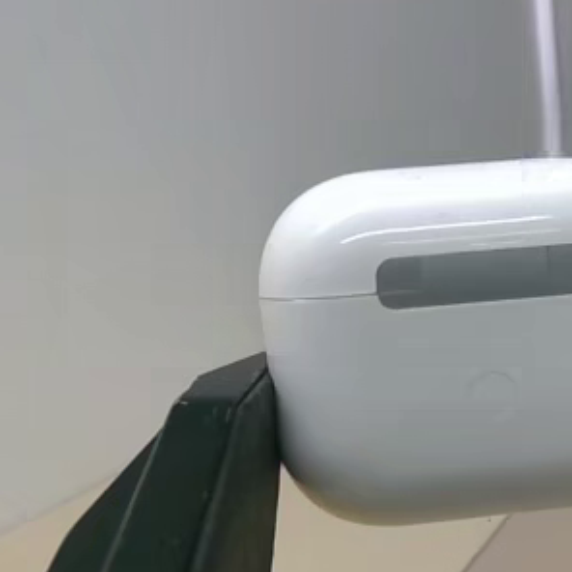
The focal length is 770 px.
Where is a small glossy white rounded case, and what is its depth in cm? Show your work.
Position in the image: (470, 333)
Opposite edges: (457, 164), (484, 514)
Span in the image = √((484 − 457)² + (514 − 164)²) = 351 px
Real span ≈ 4.2 cm
Depth = focal length × real span ÷ span in the image = 770 × 4.2 ÷ 351 = 9.2 cm
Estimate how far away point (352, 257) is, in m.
0.09
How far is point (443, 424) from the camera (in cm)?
8.9
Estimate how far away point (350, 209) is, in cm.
8.7
